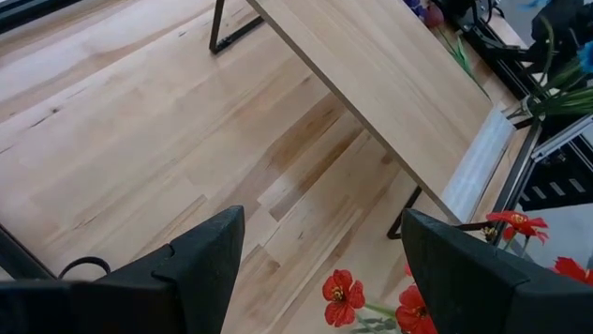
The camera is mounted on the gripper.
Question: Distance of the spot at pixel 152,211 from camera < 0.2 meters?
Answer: no

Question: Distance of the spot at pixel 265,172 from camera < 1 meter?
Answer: yes

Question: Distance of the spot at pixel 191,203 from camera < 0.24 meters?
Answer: no

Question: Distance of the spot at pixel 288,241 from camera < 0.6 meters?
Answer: yes

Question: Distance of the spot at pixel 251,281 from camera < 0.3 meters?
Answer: no

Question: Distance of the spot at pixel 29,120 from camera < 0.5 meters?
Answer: yes

